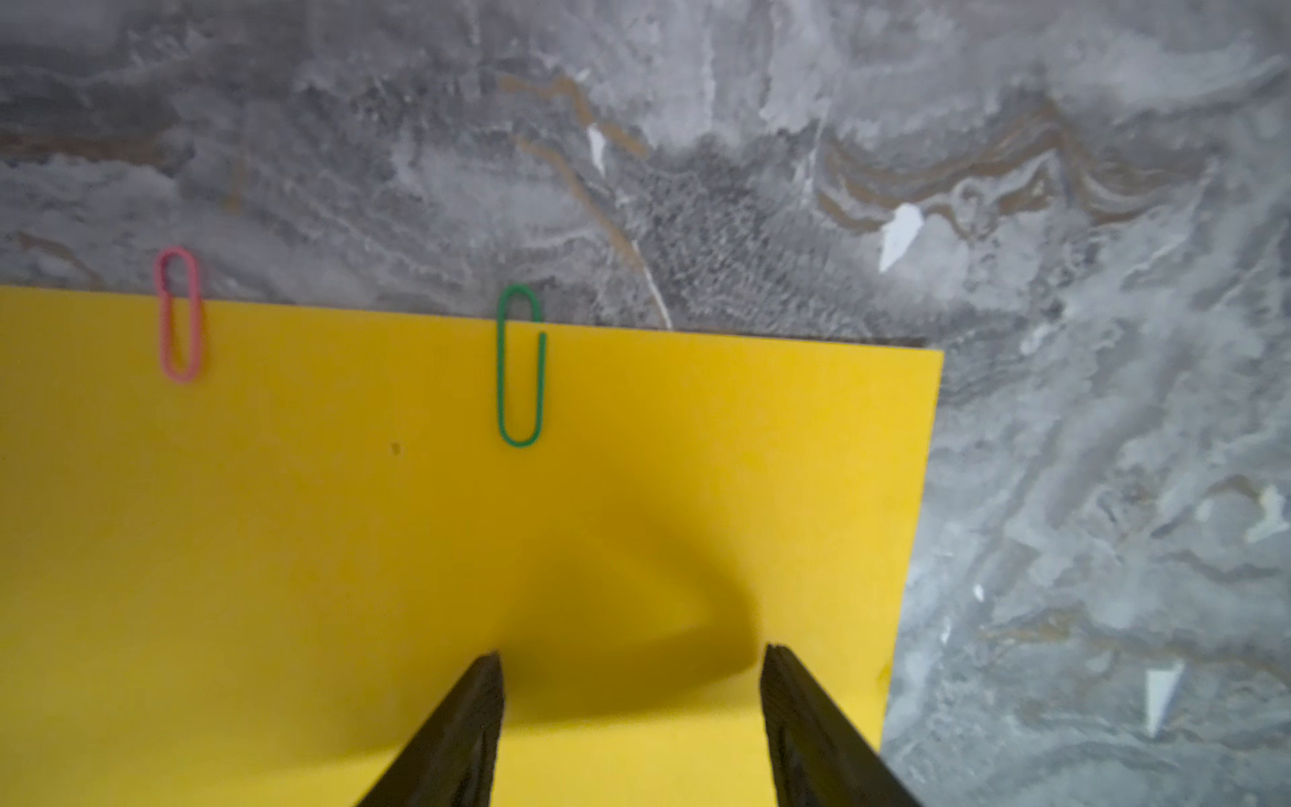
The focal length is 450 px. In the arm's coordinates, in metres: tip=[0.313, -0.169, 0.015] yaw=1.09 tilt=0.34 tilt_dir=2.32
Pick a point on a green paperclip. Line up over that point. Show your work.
Green paperclip: at (520, 364)
Going straight down, the gripper lands at: (634, 666)
Offset right in the picture ≈ -0.022 m
Offset up in the picture ≈ 0.060 m
Picture right, in the arm's axes = (cos(yaw), sin(yaw)) = (cos(1.09), sin(1.09)) = (0.462, 0.887)
Picture up, in the arm's axes = (-sin(yaw), cos(yaw)) = (-0.887, 0.462)
Move = offset right × picture right + offset up × picture up = -0.022 × (0.462, 0.887) + 0.060 × (-0.887, 0.462) = (-0.063, 0.008) m
Target = tip + move = (0.313, -0.169) + (-0.063, 0.008) = (0.250, -0.161) m
Length of the move = √((-0.063)² + 0.008²) = 0.064 m
Lined up before moving (within 0.02 m)? 0.064 ≥ 0.02, so no
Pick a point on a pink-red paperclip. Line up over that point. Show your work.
Pink-red paperclip: at (179, 316)
Going straight down, the gripper lands at: (634, 666)
Offset right in the picture ≈ -0.079 m
Offset up in the picture ≈ 0.068 m
Picture right, in the arm's axes = (cos(yaw), sin(yaw)) = (cos(1.09), sin(1.09)) = (0.462, 0.887)
Picture up, in the arm's axes = (-sin(yaw), cos(yaw)) = (-0.887, 0.462)
Move = offset right × picture right + offset up × picture up = -0.079 × (0.462, 0.887) + 0.068 × (-0.887, 0.462) = (-0.097, -0.039) m
Target = tip + move = (0.313, -0.169) + (-0.097, -0.039) = (0.216, -0.208) m
Length of the move = √((-0.097)² + (-0.039)²) = 0.105 m
Lined up before moving (within 0.02 m)? 0.105 ≥ 0.02, so no
